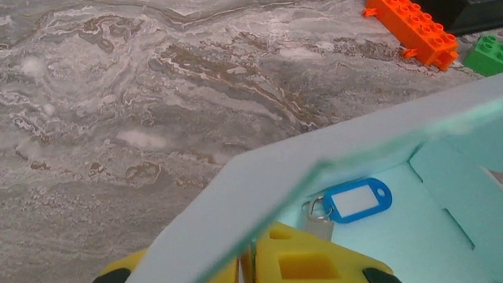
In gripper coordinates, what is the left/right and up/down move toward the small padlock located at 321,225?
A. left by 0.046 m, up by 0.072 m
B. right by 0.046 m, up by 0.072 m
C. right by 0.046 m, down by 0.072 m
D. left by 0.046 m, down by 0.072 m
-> C
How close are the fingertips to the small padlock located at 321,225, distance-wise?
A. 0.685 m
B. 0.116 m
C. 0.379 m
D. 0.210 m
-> B
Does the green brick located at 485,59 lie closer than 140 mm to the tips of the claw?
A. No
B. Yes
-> A
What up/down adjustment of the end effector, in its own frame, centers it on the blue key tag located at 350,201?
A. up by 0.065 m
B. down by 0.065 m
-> B
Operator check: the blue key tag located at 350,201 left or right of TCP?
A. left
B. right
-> B
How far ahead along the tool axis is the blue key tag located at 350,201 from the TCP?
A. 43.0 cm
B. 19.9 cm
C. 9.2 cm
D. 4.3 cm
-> C
